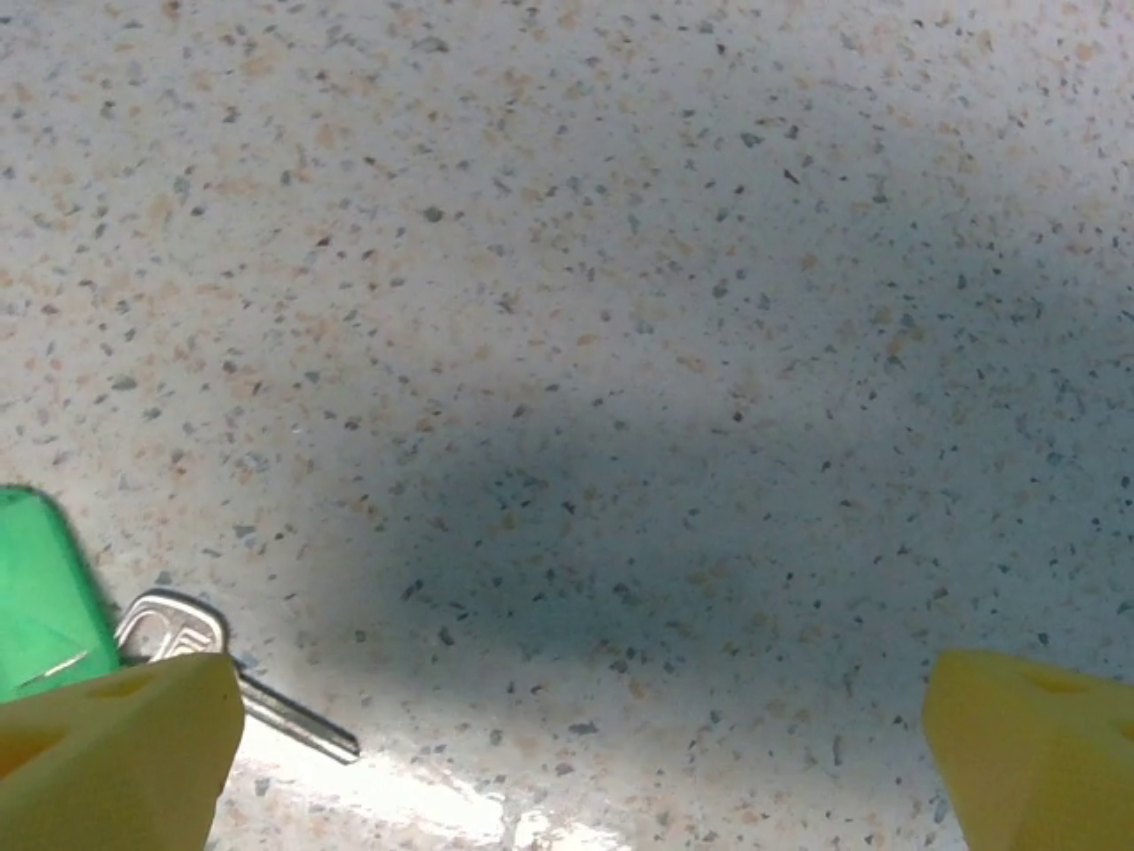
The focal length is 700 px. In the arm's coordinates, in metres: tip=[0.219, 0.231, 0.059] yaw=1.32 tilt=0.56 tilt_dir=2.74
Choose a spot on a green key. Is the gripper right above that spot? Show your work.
Green key: pixel (57, 639)
Going straight down, the gripper lands at: (556, 624)
Gap right in the image ≈ -0.095 m
Gap up in the image ≈ 0.000 m
Image right, in the arm's axes = (cos(yaw), sin(yaw)) = (cos(1.32), sin(1.32)) = (0.248, 0.969)
Image up, in the arm's axes = (-sin(yaw), cos(yaw)) = (-0.969, 0.248)
Move = gap right * image right + gap up * image up = -0.095 * (0.248, 0.969) + 0.000 * (-0.969, 0.248) = (-0.024, -0.092) m
Target = tip + move = (0.219, 0.231) + (-0.024, -0.092) = (0.195, 0.139) m
Distance to move = sqrt((-0.024)^2 + (-0.092)^2) = 0.095 m
Lined up (within 0.02 m)? 0.095 >= 0.02, so no
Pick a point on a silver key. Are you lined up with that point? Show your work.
Silver key: pixel (186, 628)
Going straight down, the gripper lands at: (556, 624)
Gap right in the image ≈ -0.073 m
Gap up in the image ≈ 0.001 m
Image right, in the arm's axes = (cos(yaw), sin(yaw)) = (cos(1.32), sin(1.32)) = (0.248, 0.969)
Image up, in the arm's axes = (-sin(yaw), cos(yaw)) = (-0.969, 0.248)
Move = gap right * image right + gap up * image up = -0.073 * (0.248, 0.969) + 0.001 * (-0.969, 0.248) = (-0.019, -0.070) m
Target = tip + move = (0.219, 0.231) + (-0.019, -0.070) = (0.200, 0.161) m
Distance to move = sqrt((-0.019)^2 + (-0.070)^2) = 0.073 m
Lined up (within 0.02 m)? 0.073 >= 0.02, so no
